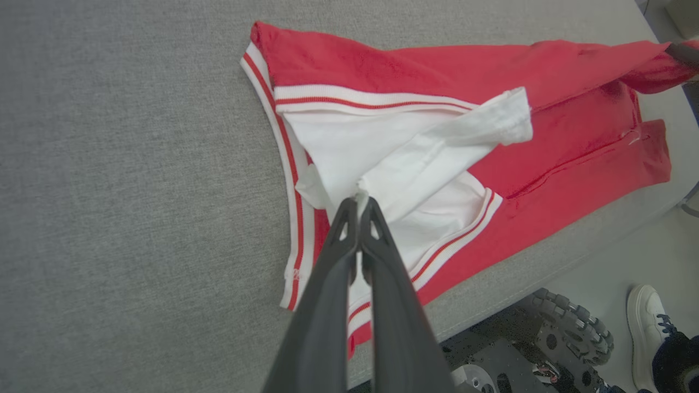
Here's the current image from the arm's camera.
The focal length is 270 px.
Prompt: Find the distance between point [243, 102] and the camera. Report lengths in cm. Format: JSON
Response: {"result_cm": 16.9}

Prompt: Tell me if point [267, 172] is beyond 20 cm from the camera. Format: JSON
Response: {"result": false}

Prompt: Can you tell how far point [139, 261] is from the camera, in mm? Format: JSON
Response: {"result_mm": 140}

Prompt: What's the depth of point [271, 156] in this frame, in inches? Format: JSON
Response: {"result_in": 6.6}

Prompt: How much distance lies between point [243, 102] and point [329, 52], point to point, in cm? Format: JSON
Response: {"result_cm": 6.5}

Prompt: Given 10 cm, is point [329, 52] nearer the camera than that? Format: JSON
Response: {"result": false}

